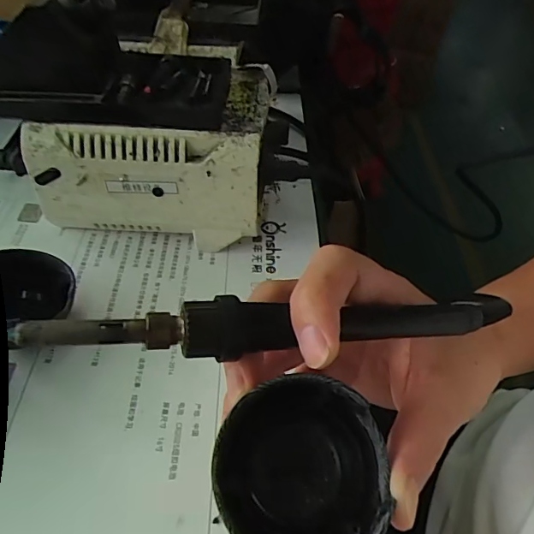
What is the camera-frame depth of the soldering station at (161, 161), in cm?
32.7
